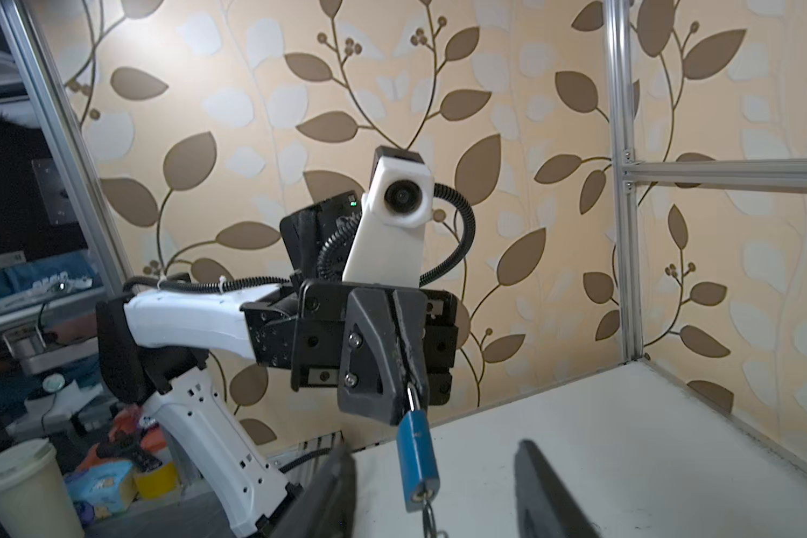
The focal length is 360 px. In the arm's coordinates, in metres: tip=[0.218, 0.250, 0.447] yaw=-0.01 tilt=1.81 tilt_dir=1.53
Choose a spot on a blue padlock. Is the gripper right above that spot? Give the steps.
Blue padlock: at (417, 460)
Where the gripper would land: below the picture
Error right in the picture ~ -0.009 m
Error up in the picture ~ 0.030 m
Picture right, in the arm's axes = (cos(yaw), sin(yaw)) = (cos(-0.01), sin(-0.01)) = (1.000, -0.010)
Picture up, in the arm's axes = (-sin(yaw), cos(yaw)) = (0.010, 1.000)
Move = error right * picture right + error up * picture up = -0.009 * (1.000, -0.010) + 0.030 * (0.010, 1.000) = (-0.009, 0.030) m
Target = tip + move = (0.218, 0.250) + (-0.009, 0.030) = (0.209, 0.280) m
Distance to move = sqrt((-0.009)**2 + 0.030**2) = 0.031 m
Lined up (within 0.02 m)? 0.031 >= 0.02, so no
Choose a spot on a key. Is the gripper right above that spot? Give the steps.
Key: at (424, 493)
Where the gripper would land: below the picture
Error right in the picture ~ -0.009 m
Error up in the picture ~ 0.028 m
Picture right, in the arm's axes = (cos(yaw), sin(yaw)) = (cos(-0.01), sin(-0.01)) = (1.000, -0.010)
Picture up, in the arm's axes = (-sin(yaw), cos(yaw)) = (0.010, 1.000)
Move = error right * picture right + error up * picture up = -0.009 * (1.000, -0.010) + 0.028 * (0.010, 1.000) = (-0.009, 0.028) m
Target = tip + move = (0.218, 0.250) + (-0.009, 0.028) = (0.209, 0.278) m
Distance to move = sqrt((-0.009)**2 + 0.028**2) = 0.029 m
Lined up (within 0.02 m)? 0.029 >= 0.02, so no
